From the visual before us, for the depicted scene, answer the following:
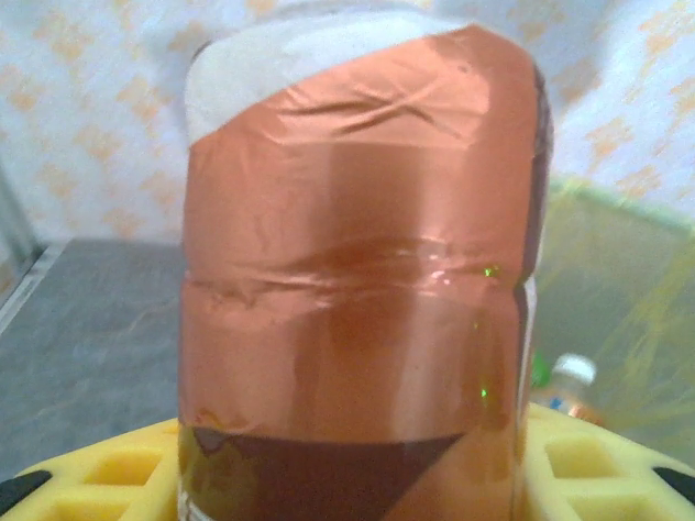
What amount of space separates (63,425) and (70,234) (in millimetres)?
315

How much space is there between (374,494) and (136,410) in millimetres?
475

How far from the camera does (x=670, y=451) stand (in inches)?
12.11

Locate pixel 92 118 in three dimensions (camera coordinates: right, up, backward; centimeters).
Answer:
(-31.0, 17.3, -51.8)

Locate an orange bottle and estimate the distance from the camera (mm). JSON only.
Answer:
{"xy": [359, 270], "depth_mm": 57}

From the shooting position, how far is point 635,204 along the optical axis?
311mm

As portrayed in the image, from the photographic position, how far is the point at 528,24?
454 mm

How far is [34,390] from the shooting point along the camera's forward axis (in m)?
0.46

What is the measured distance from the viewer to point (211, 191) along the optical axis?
0.06 meters

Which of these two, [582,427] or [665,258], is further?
[665,258]

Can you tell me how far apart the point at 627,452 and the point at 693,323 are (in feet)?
1.00

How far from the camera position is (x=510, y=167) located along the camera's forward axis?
2.49 inches

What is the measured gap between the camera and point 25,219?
60.5 centimetres

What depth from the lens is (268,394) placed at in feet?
0.18

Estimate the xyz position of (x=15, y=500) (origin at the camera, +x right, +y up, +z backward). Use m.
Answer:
(-0.045, -0.033, -0.058)

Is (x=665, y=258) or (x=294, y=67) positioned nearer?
(x=294, y=67)

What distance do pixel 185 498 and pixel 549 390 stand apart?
1.191ft

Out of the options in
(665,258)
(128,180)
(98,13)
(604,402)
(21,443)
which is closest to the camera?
(665,258)
